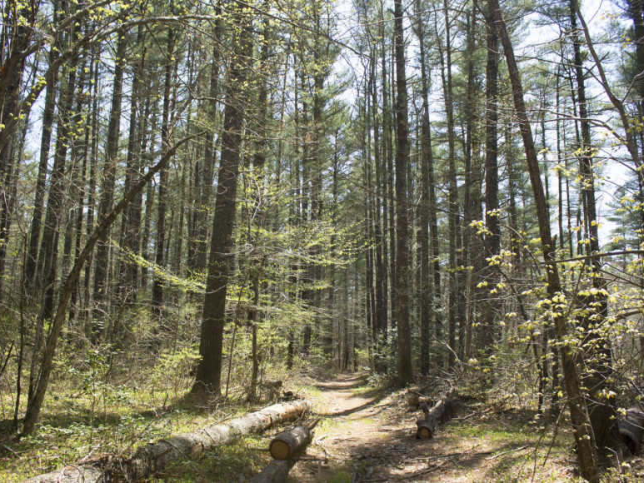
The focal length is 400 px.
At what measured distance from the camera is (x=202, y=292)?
8.56 metres

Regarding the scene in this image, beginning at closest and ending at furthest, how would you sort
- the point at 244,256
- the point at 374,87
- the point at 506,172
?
the point at 244,256
the point at 506,172
the point at 374,87

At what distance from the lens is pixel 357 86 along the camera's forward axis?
514 centimetres

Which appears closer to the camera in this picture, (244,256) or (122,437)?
(122,437)

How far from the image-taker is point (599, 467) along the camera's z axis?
4.96 m

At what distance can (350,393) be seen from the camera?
46.9 ft

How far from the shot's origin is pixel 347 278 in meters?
31.4

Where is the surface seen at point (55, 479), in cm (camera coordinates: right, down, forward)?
(-235, 209, 353)

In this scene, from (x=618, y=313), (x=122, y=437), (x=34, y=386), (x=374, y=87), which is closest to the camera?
(x=618, y=313)

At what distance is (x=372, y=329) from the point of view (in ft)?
68.9

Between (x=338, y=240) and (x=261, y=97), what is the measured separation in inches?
201

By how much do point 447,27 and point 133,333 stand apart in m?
14.0

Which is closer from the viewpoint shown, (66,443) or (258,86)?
(66,443)

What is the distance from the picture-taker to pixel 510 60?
5.53 meters

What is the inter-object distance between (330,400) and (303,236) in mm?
5687

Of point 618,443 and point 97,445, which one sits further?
point 618,443

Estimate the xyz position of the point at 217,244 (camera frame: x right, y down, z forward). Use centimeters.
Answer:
(-232, 6, 884)

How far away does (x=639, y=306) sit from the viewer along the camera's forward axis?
361 cm

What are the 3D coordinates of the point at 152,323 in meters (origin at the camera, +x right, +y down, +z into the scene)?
(-4.32, 2.10, 10.24)

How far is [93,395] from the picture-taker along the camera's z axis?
521 cm

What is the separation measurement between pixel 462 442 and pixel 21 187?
328 inches

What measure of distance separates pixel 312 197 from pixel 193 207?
755 centimetres

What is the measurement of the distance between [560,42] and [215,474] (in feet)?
24.5
